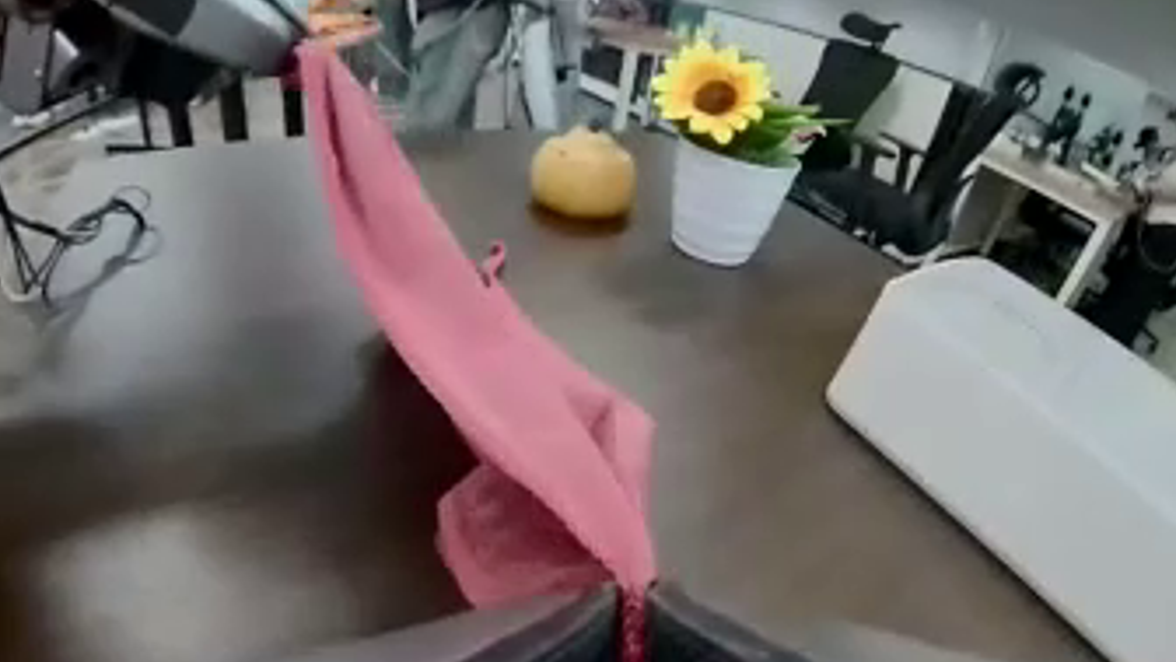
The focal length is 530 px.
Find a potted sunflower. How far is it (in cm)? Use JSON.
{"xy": [740, 148], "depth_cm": 40.2}
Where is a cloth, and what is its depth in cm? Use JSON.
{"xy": [568, 485], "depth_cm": 13.8}
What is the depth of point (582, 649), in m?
0.091
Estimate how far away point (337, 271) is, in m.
0.336
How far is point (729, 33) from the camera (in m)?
2.988
